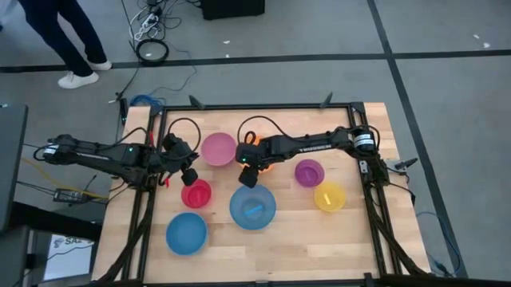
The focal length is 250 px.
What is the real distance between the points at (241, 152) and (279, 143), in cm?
12.1
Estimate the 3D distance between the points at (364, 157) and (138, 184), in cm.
75.6
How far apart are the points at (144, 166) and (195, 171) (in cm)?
16.4
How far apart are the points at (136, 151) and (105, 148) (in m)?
0.086
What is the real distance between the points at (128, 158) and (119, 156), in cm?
2.6
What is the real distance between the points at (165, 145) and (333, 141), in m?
0.551
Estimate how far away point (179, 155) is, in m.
0.800
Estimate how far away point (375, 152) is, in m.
0.706
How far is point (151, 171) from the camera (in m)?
0.753
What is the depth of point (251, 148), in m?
0.781
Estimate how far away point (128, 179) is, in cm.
88.8
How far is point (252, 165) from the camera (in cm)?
89.6
